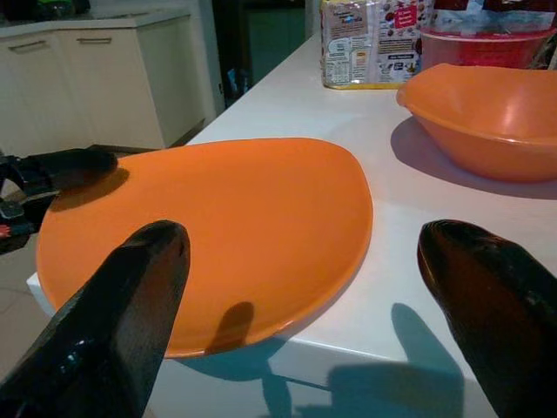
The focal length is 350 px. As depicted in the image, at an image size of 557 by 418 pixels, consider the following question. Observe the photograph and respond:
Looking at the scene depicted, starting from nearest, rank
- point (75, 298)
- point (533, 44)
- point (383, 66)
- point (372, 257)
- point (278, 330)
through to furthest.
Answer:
1. point (75, 298)
2. point (278, 330)
3. point (372, 257)
4. point (533, 44)
5. point (383, 66)

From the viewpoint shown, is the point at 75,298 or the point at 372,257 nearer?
the point at 75,298

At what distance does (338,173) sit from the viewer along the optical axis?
27.1 cm

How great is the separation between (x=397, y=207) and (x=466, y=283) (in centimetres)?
18.1

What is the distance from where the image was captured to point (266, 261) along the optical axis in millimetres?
206

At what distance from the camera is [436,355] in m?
0.155

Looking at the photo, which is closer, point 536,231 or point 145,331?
point 145,331

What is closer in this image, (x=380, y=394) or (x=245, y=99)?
(x=380, y=394)

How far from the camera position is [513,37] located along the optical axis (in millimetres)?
343

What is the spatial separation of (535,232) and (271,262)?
169 millimetres

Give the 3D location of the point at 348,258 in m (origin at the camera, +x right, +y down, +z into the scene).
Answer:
(0.038, 0.029, 0.193)

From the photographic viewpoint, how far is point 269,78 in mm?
590

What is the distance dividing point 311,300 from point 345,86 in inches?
16.40

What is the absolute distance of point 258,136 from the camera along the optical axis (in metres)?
0.386

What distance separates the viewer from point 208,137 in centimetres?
39.2

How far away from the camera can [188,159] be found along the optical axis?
32.1 cm

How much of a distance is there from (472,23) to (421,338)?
428 mm

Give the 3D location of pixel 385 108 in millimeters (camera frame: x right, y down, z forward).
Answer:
(133, -122, 436)

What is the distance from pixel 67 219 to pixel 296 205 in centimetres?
16.4

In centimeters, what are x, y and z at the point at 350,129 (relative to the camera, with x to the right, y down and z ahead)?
(7.9, -8.4, 38.6)

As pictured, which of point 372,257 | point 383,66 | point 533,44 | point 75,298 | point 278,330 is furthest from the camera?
point 383,66

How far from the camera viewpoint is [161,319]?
8.0 centimetres

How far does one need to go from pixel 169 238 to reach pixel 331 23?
0.472 m
